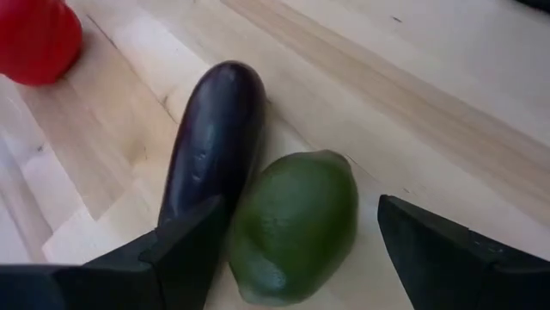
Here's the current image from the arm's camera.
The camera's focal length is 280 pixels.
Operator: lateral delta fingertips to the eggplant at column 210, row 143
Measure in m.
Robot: 0.044 m left
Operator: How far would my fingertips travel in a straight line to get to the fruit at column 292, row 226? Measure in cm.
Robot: Approx. 0.9 cm
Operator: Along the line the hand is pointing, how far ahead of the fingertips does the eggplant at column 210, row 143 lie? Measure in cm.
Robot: Approx. 3.7 cm
